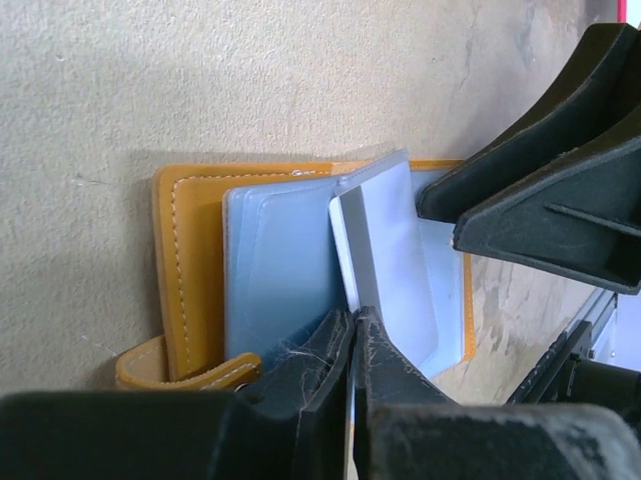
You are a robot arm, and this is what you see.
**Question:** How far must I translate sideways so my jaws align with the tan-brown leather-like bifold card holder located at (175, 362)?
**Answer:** left by 4 centimetres

